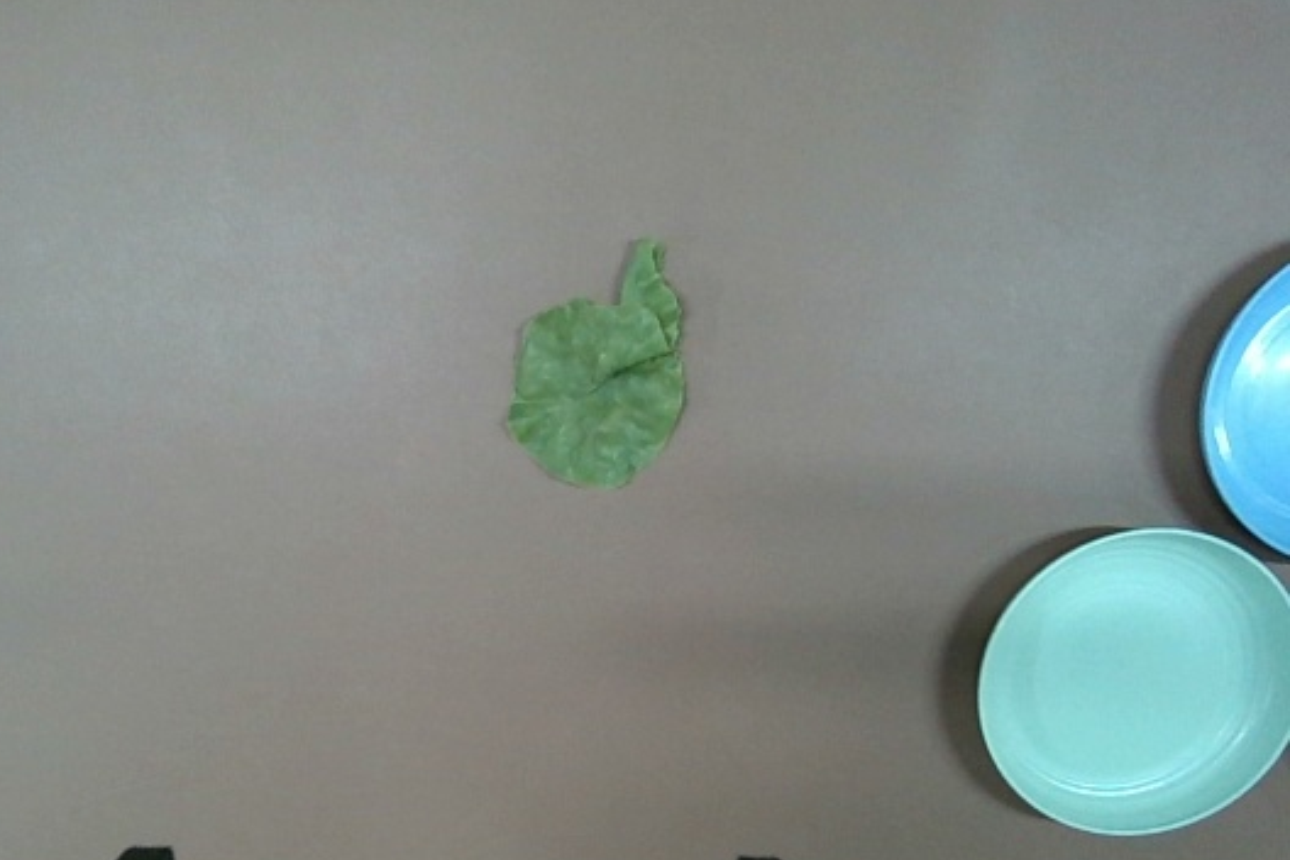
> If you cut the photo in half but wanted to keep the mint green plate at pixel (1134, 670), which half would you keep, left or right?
Right
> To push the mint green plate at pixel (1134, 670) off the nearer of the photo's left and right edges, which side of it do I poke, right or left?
Left
